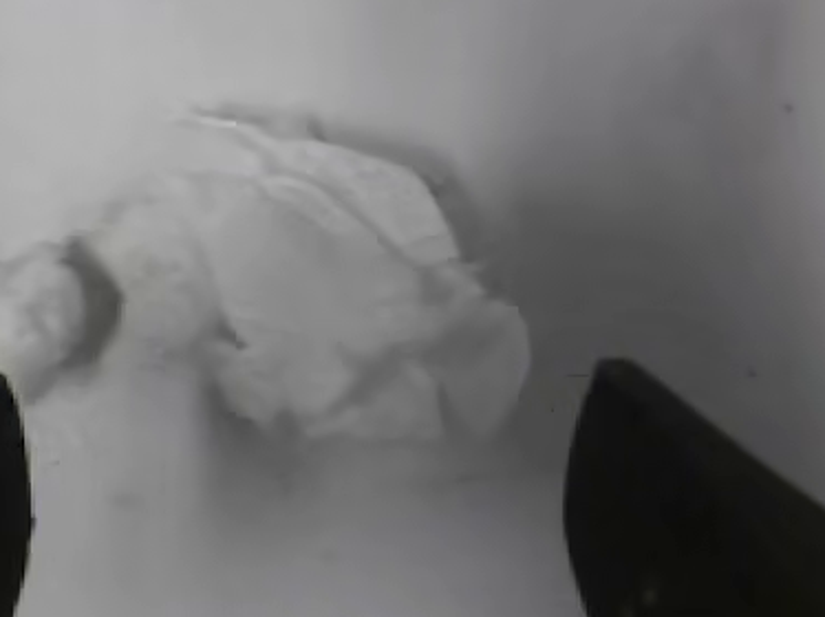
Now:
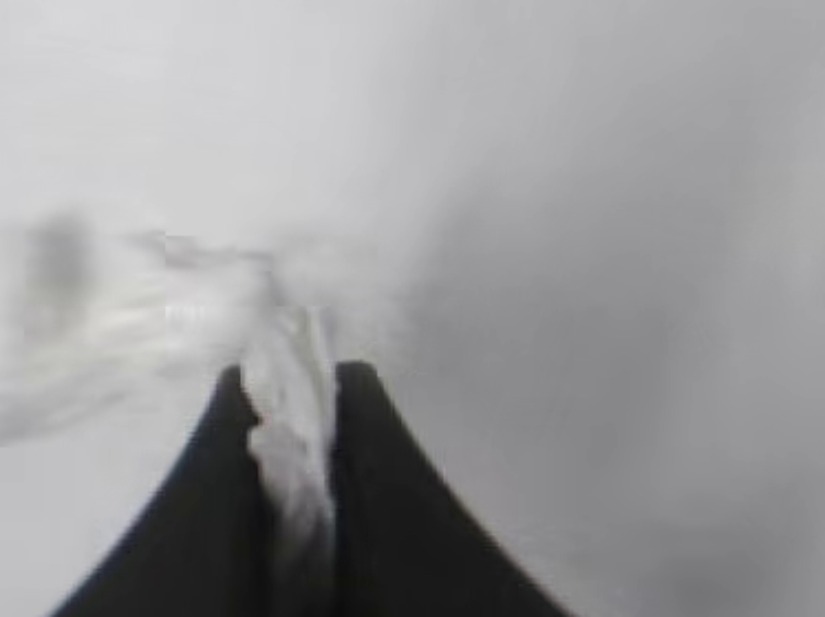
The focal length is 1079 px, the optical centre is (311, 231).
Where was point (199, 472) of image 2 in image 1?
on the gripper
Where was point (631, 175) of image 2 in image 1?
[464, 6]
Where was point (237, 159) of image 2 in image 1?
[5, 139]
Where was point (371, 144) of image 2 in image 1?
[152, 70]
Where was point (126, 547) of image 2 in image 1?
on the gripper
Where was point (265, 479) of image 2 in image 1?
on the gripper
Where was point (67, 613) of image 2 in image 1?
on the gripper
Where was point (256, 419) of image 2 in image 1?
on the gripper
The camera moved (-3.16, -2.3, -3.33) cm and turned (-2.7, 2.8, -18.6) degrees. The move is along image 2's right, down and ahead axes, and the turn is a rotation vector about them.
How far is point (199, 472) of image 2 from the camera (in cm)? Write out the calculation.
Match in image 1: it moves with the camera, so can't triangulate
Estimated depth ≈ 9.4 cm
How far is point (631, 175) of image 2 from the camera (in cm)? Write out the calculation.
Match in image 1: (464, 6)
Lens distortion: small
Without the rotation = (464, 6) rotated by (2.7, -2.8, 18.6) degrees = (485, 8)
Shift in y = 8 - 175 = -167 px
Pixels from centre = 8 - 231 = -223 px
Depth = (focal length * move down - pixels from centre * move ahead) / shift = (1079 * (-2.3) - (-223) * (-3.33)) / (-167) = (-2481.7 - 742.59) / (-167) = -3224.29 / (-167) = 19.3 cm
